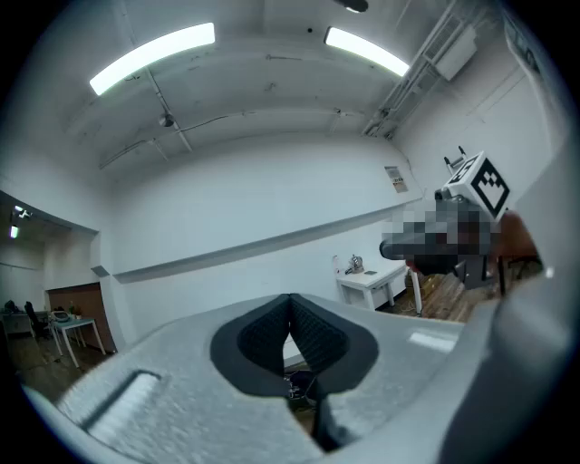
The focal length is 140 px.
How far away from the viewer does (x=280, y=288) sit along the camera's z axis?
155.3 centimetres

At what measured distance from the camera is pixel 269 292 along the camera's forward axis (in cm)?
152.8

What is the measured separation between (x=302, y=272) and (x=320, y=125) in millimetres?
2356

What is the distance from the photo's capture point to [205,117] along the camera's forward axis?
4.312 feet

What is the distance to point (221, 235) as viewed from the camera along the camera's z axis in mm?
1469

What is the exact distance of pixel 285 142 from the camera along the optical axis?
75.36 inches

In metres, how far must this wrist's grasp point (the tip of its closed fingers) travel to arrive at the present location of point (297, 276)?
1.593

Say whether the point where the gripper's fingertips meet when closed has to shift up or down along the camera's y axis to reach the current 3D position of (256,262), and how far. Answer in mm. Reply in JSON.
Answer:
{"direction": "down", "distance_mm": 337}

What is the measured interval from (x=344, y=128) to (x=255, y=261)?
275.8 cm

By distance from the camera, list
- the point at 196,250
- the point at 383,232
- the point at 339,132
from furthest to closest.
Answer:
the point at 339,132 > the point at 383,232 > the point at 196,250

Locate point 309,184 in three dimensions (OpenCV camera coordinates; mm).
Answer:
(276, -615, 1773)

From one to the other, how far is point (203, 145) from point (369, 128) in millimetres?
3044

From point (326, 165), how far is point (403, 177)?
1.739 meters

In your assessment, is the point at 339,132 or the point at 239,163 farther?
the point at 339,132

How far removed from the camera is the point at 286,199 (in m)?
1.674

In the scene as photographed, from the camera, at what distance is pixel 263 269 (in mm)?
1587

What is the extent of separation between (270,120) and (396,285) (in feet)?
10.331

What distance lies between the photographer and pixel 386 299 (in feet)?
5.491

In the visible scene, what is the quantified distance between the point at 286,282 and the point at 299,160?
1.667 meters

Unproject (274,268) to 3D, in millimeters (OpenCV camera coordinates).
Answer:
(-178, 467, 1604)

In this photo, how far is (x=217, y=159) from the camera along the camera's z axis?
1.699 m

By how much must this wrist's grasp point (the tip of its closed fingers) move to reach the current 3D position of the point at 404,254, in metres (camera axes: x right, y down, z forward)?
(0.131, -0.024, 0.024)

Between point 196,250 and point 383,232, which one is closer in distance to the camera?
point 196,250

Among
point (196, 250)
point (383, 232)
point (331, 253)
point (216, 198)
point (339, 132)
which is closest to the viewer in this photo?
point (196, 250)

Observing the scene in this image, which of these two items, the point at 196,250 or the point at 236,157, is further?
the point at 236,157

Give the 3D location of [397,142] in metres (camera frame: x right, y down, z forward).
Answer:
(2.472, -1.996, 2.309)

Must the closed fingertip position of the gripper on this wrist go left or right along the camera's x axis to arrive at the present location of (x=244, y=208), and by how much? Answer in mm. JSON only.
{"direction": "left", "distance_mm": 541}
